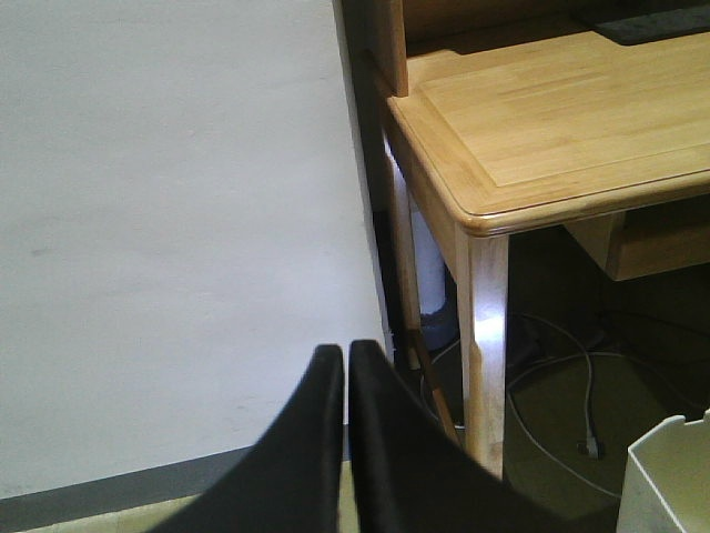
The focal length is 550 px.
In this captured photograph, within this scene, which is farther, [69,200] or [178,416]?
[178,416]

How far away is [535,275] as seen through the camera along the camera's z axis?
1.54 m

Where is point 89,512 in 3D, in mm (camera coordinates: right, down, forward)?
(-492, 524, 1075)

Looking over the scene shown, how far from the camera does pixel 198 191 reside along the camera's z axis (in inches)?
29.60

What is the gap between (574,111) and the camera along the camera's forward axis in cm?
60.3

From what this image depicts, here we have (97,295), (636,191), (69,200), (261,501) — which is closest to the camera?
(261,501)

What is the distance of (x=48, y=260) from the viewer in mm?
771

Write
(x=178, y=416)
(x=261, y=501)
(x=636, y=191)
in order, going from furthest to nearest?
1. (x=178, y=416)
2. (x=636, y=191)
3. (x=261, y=501)

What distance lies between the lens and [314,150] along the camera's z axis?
2.445 feet

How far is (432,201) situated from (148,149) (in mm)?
374

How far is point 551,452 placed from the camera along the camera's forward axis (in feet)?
3.68

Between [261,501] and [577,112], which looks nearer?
[261,501]

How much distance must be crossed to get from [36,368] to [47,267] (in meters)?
0.20

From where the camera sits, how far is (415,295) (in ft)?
4.06

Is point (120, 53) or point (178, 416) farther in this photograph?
point (178, 416)

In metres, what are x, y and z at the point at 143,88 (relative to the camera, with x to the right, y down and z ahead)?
(-0.241, -0.186, 0.667)

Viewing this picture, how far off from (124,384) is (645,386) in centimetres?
106.5

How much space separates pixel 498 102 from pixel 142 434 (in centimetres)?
81.1

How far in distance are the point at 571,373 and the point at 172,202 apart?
98.0 centimetres

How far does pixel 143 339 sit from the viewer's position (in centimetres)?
87.2

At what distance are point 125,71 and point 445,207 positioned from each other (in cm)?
41.4

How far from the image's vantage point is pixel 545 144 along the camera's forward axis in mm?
552

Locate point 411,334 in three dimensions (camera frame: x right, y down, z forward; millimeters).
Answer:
(154, 211, 1250)
